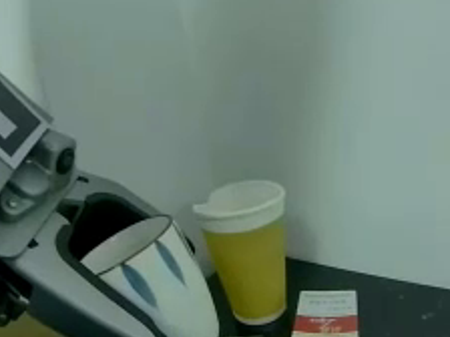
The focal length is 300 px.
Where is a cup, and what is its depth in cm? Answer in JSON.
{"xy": [242, 219], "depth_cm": 24.6}
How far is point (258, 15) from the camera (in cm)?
31.4
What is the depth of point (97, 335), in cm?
14.0
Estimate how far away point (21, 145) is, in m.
0.134
